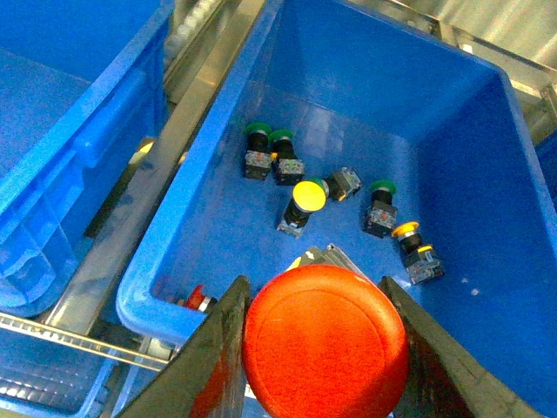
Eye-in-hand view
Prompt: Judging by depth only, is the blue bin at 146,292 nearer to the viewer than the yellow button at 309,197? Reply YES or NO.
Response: YES.

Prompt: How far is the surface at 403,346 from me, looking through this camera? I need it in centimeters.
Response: Roughly 7.4 cm.

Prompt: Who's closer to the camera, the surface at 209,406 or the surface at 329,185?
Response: The surface at 209,406.

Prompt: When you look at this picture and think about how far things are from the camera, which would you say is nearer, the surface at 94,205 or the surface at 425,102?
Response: The surface at 94,205.

